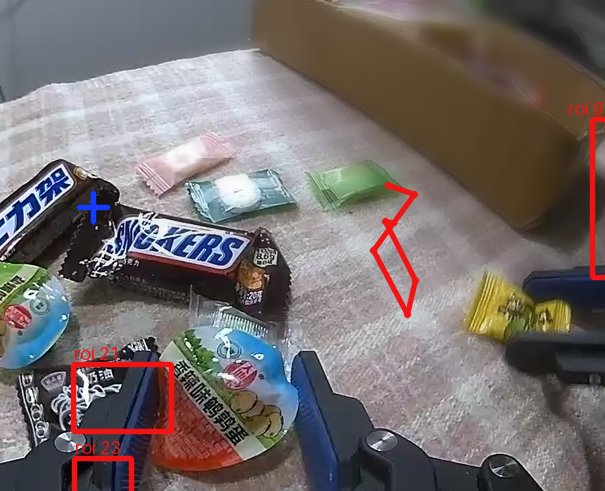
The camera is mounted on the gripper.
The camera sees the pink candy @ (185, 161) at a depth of 19 cm.
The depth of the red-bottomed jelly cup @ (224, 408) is 10 cm.
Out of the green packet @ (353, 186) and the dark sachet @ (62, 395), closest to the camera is the dark sachet.
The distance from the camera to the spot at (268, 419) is 10 cm.
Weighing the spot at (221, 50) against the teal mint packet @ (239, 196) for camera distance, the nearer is the teal mint packet @ (239, 196).
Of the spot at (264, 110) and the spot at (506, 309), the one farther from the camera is the spot at (264, 110).
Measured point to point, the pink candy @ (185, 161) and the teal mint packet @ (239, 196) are 4 cm apart.
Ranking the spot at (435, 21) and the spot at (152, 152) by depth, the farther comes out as the spot at (435, 21).
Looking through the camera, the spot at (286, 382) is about 11 cm away.
